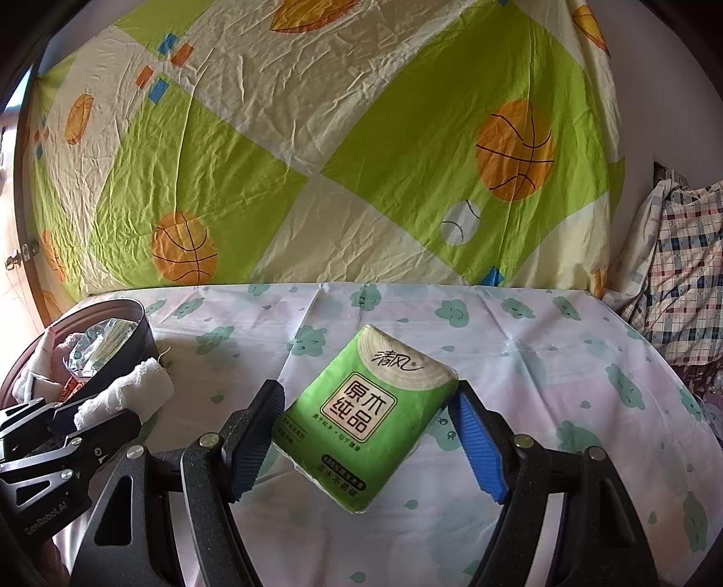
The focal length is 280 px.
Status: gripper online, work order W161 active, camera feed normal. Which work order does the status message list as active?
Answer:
W161
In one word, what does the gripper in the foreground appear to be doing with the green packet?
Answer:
Grasping
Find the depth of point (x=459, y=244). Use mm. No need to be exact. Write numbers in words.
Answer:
Three hundred ninety-four millimetres.
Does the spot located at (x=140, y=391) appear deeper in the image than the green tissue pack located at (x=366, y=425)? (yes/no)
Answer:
Yes.
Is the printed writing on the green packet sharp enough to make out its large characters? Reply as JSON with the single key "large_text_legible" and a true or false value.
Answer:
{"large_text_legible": true}
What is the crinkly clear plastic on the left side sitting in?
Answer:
a round, dark container
